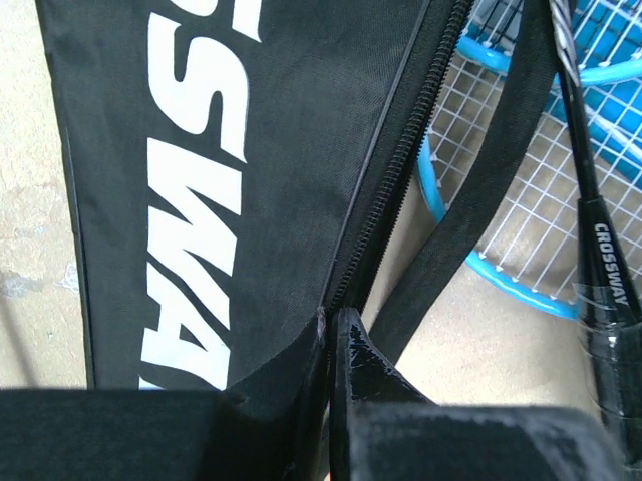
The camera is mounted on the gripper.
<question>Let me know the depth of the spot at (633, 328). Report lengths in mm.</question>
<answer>Maybe 153 mm.</answer>
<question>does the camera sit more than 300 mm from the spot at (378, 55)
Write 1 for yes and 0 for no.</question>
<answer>0</answer>
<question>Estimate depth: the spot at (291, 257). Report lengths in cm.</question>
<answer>The spot at (291, 257) sits about 19.7 cm away.</answer>
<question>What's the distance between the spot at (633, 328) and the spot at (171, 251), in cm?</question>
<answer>~20.4 cm</answer>
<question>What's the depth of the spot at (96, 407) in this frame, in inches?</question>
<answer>About 1.4 in from the camera.</answer>
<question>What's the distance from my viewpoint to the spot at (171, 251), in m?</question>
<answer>Its depth is about 0.216 m.</answer>
